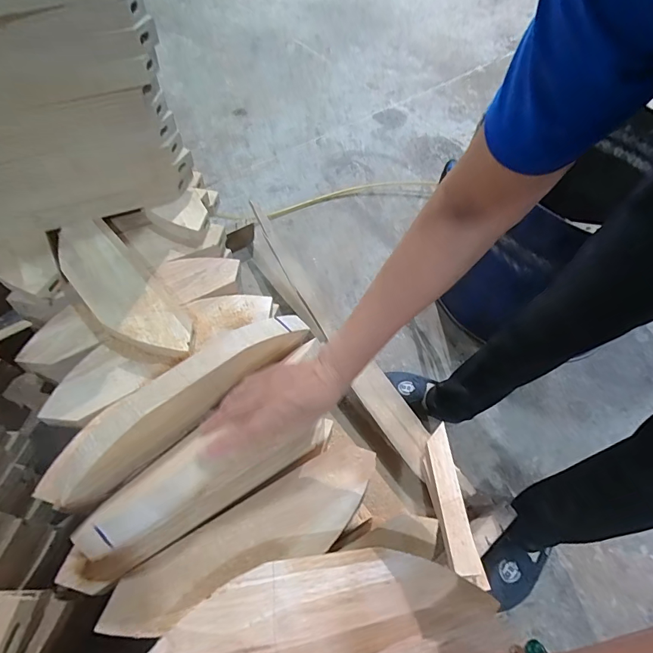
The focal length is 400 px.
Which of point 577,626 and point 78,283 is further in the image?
point 577,626

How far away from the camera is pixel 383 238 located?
4.076 ft

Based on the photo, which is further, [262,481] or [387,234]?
[387,234]

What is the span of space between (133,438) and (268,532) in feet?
0.59

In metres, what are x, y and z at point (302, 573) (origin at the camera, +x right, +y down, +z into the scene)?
(-0.024, 0.250, 0.404)

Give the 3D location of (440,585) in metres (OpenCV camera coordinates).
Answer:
(0.116, 0.264, 0.407)

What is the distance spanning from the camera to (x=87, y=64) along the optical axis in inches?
19.53

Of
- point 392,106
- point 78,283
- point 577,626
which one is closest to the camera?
point 78,283

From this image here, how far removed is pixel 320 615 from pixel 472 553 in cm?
39.0

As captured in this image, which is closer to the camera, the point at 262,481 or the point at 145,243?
the point at 262,481

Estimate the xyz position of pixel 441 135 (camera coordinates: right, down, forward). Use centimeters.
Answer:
(45.2, -75.3, 157.5)

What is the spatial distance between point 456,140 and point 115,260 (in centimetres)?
140.6

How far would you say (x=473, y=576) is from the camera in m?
0.66

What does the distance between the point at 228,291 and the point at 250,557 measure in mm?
374

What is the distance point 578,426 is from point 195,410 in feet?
2.94

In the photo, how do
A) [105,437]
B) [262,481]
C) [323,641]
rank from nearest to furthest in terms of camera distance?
1. [323,641]
2. [105,437]
3. [262,481]

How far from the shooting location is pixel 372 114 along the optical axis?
161.9cm

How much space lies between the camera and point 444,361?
1.03 meters

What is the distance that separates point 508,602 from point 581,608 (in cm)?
14.7

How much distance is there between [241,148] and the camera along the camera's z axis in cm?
142.6

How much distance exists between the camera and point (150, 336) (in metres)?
0.53

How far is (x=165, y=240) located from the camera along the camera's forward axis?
2.163 feet

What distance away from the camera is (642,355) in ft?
3.57
